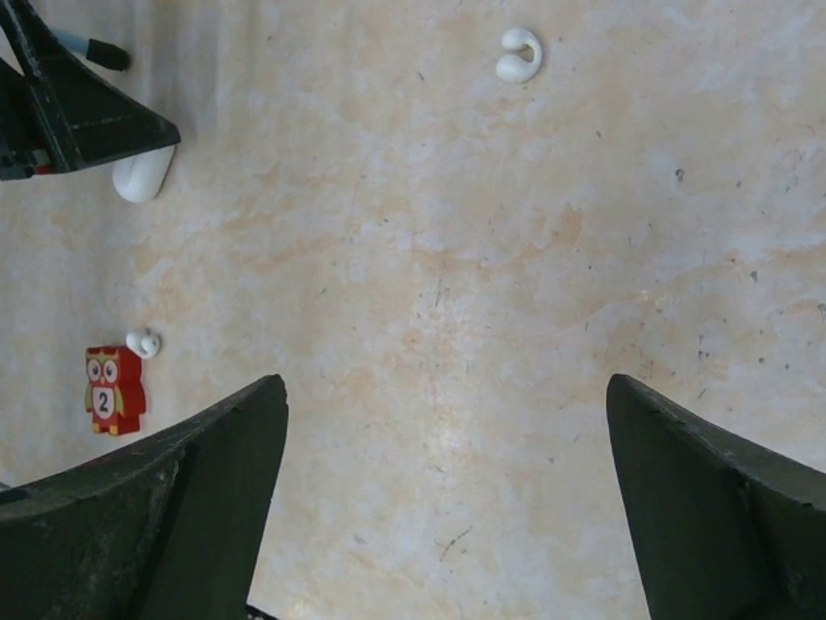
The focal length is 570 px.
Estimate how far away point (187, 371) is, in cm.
43.5
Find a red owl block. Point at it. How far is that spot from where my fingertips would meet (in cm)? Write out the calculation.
Where the fingertips would meet: at (446, 385), depth ~ 14.9 cm
Red owl block: at (117, 395), depth ~ 44.9 cm
Forward = object depth - fingertip depth = 44.9 - 14.9 = 30.0 cm
Right of the fingertips ~ -26.9 cm
Down from the fingertips ~ 5.0 cm
Total distance = sqrt(forward**2 + right**2 + down**2) = sqrt(30.0**2 + (-26.9)**2 + 5.0**2) = 40.6 cm
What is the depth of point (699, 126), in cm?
26.0
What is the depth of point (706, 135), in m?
0.259
